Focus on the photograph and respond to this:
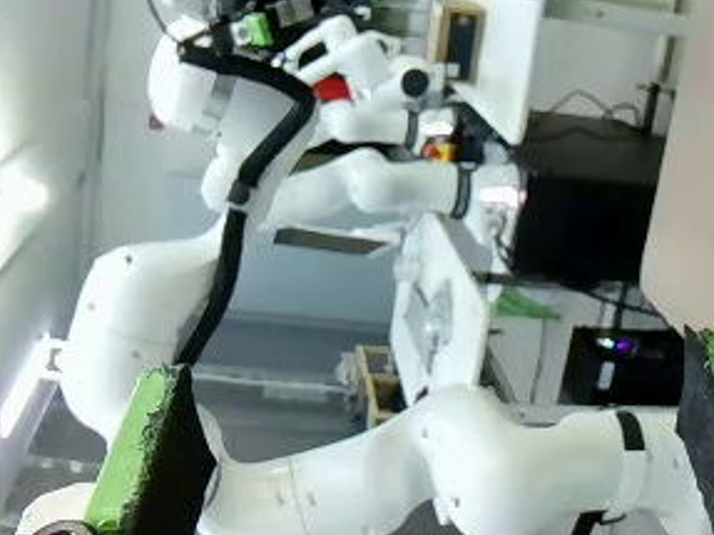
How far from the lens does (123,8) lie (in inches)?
184.53

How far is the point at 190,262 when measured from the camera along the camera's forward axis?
812mm

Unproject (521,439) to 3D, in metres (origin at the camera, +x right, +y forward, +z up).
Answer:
(0.158, 0.867, -0.169)

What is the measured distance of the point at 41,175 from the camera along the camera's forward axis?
4.013 meters

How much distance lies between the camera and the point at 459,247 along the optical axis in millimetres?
2185

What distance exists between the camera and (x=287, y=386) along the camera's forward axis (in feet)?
15.844

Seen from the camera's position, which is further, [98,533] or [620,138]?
[620,138]

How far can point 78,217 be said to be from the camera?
192.12 inches

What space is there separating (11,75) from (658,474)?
10.344 ft

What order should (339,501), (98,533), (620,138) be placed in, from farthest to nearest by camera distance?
(620,138) → (339,501) → (98,533)

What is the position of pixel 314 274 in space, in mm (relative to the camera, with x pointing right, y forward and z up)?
(-235, 5041, -44)

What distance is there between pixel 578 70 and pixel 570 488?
7.886 feet

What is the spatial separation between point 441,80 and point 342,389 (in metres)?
3.132

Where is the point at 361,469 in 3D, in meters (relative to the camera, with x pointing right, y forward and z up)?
(0.004, 0.870, -0.196)

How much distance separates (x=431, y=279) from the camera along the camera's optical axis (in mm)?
2365

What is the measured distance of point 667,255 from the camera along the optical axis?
96.7cm

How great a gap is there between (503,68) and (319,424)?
3252 millimetres

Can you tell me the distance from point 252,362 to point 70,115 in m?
1.633

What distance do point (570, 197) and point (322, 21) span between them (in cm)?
121.7

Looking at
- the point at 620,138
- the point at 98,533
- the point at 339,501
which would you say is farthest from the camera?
the point at 620,138

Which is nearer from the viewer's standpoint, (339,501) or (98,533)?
(98,533)

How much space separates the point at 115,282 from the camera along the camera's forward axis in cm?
79.7
